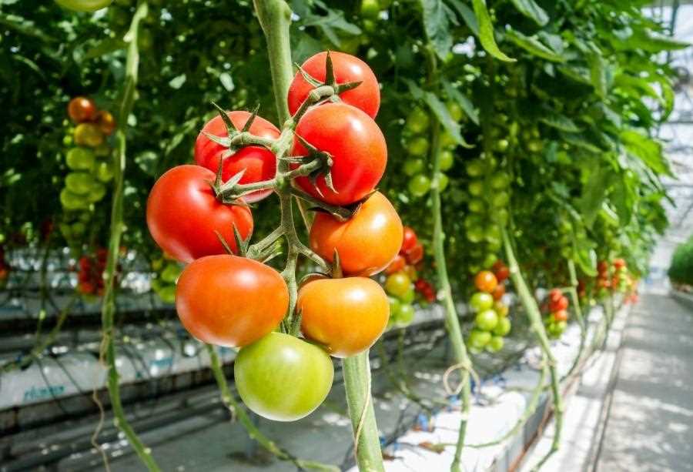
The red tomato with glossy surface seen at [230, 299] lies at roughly 440 mm from the camera.
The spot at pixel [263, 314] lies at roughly 449 mm from the camera.
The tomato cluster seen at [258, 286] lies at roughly 443 mm from the camera.
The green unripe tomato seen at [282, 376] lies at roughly 450 mm from the camera.
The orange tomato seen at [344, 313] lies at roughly 464 mm from the camera.
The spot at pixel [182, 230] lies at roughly 471 mm from the camera.
